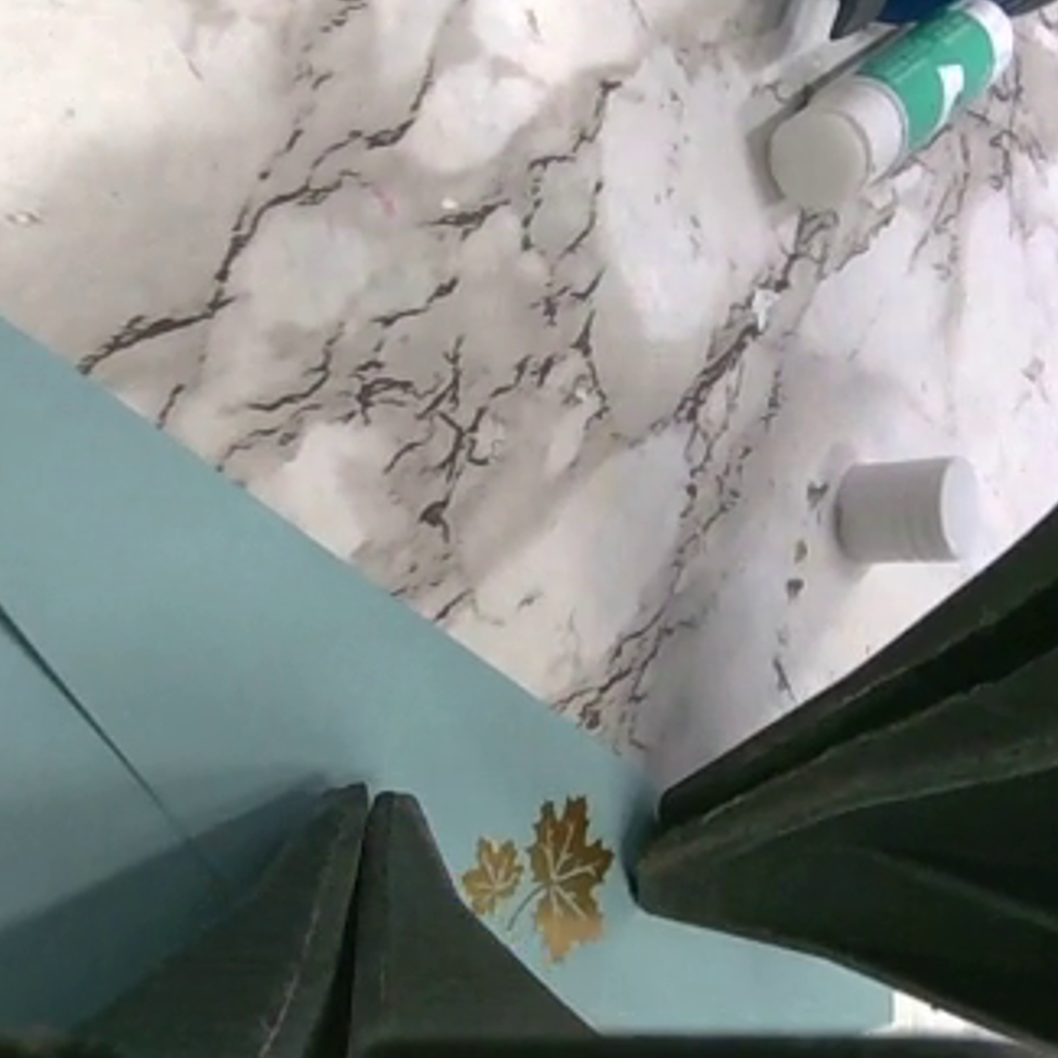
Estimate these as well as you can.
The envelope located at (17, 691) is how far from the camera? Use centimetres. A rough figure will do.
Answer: about 12 cm
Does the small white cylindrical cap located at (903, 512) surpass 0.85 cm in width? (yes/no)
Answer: yes
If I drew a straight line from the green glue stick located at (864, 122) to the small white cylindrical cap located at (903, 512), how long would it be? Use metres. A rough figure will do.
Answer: about 0.07 m
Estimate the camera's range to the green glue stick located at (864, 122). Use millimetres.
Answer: about 215 mm
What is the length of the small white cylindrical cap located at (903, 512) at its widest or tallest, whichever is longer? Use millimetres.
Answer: about 26 mm
